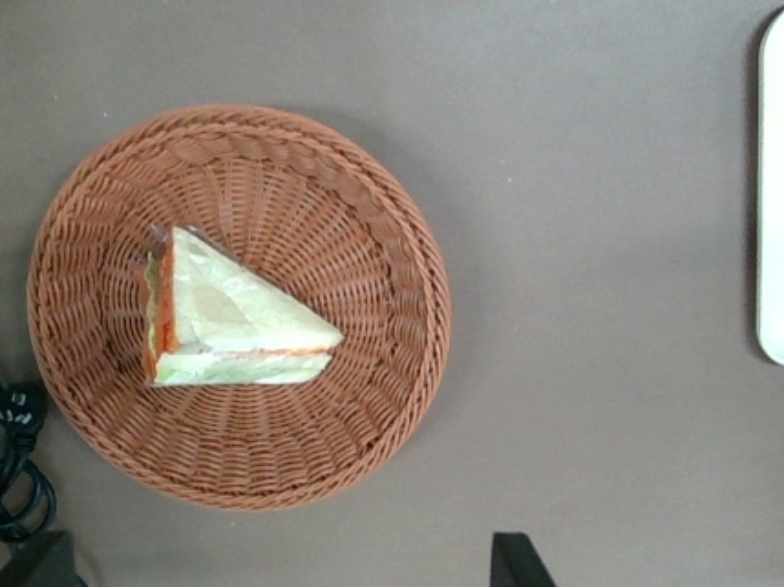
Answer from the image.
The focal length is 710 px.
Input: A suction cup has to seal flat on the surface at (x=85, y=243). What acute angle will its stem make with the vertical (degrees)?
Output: 62
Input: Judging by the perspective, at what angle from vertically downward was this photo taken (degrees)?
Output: 16
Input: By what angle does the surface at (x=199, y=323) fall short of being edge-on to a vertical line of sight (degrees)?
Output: 18
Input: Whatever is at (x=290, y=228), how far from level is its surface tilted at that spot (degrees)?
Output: 3
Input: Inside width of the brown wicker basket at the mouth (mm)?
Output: 275
